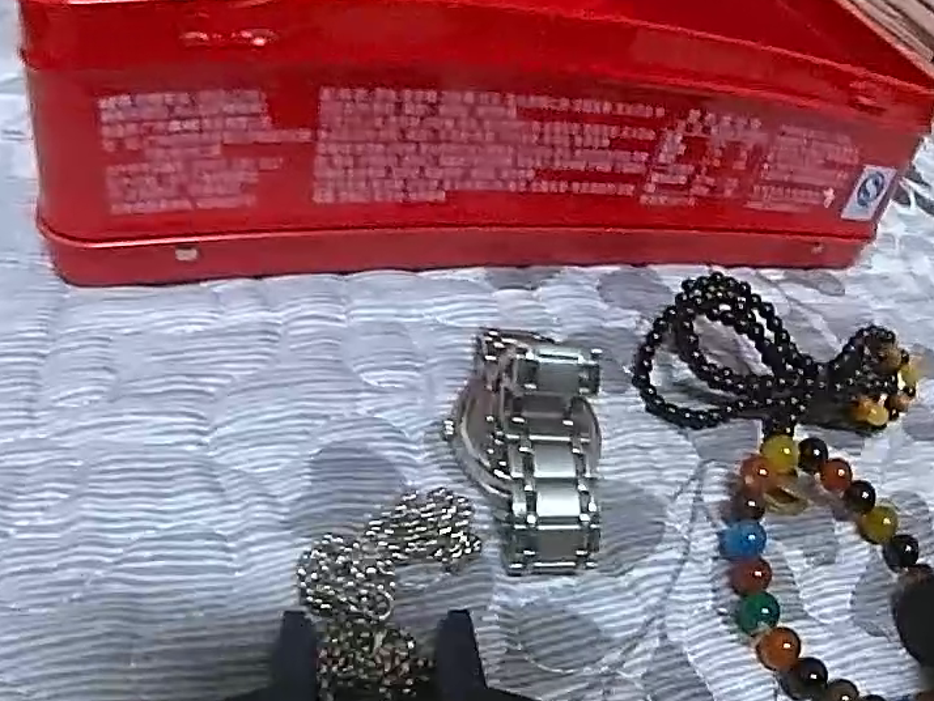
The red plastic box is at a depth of 6 in.
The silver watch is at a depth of 6 in.
